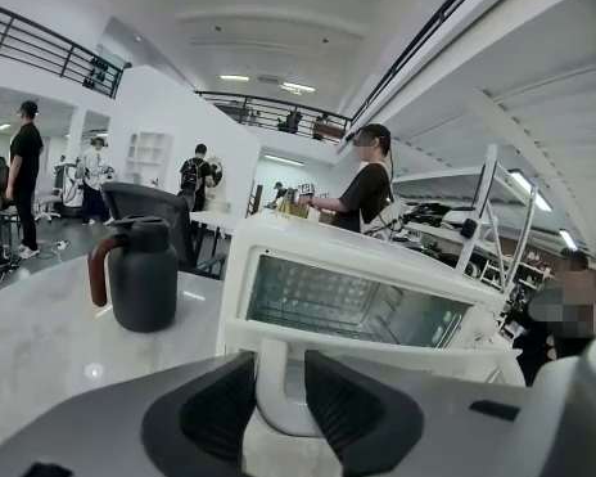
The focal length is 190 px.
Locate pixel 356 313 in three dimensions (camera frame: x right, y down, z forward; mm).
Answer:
(152, 188, 468)

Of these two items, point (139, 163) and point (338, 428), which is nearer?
point (338, 428)

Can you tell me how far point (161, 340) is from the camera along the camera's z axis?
0.937 ft

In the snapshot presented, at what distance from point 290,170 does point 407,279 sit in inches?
204.98

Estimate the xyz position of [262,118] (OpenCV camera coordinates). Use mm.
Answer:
(-877, -3201, 4753)

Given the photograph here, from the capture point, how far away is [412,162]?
3460mm

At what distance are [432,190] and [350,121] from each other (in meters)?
4.146

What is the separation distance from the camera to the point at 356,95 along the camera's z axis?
4.952 meters

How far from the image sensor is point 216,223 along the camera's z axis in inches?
57.91

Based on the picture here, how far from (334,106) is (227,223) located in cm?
547.3

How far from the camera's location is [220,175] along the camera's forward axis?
347.5 cm

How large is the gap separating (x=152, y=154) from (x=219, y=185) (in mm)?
1574

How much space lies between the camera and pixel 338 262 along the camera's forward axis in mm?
181

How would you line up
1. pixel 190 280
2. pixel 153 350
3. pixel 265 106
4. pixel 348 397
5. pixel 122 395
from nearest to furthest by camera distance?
pixel 122 395 → pixel 348 397 → pixel 153 350 → pixel 190 280 → pixel 265 106

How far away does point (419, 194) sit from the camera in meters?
2.180

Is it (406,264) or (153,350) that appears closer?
(406,264)

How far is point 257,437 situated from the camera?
0.179 metres

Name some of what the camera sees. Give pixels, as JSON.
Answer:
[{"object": "white door handle", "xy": [279, 374]}]
